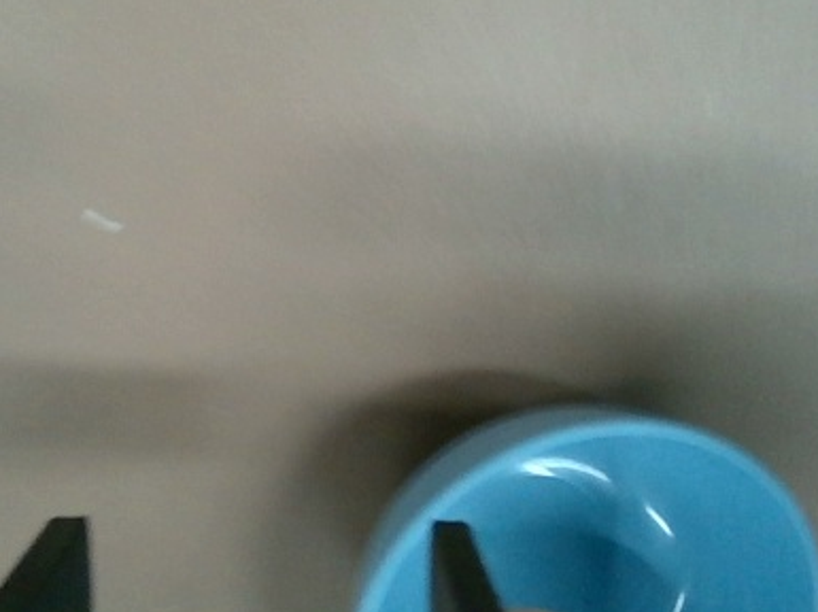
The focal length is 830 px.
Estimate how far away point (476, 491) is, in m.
0.24
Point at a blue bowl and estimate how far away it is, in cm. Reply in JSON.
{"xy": [629, 523], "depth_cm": 24.7}
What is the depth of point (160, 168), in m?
0.23
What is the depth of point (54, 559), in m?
0.14
